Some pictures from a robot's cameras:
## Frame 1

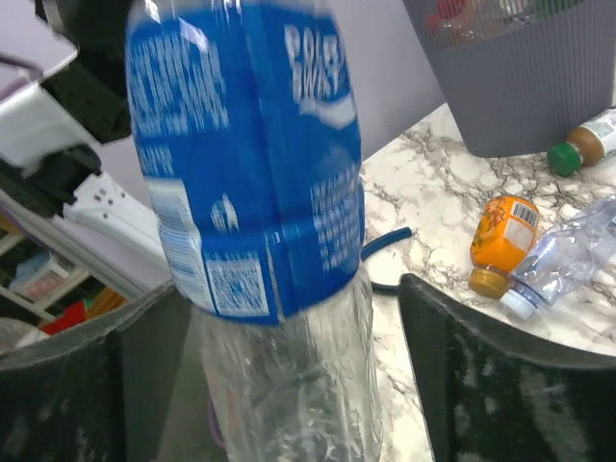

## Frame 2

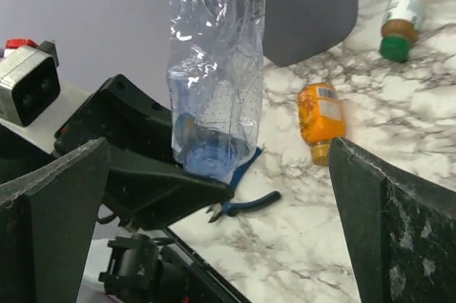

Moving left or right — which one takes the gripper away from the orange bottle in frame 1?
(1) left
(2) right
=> 1
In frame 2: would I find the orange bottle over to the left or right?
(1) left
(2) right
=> 2
